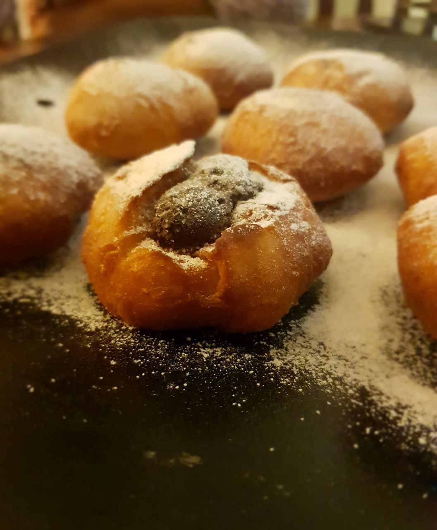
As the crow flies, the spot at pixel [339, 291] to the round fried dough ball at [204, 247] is 1.8 inches.
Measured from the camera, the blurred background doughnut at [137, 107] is 10.3 inches away.
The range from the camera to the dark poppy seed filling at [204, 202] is 7.4 inches.
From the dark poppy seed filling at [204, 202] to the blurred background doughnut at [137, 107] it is 3.4 inches.
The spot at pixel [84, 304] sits 8.2 inches from the camera.
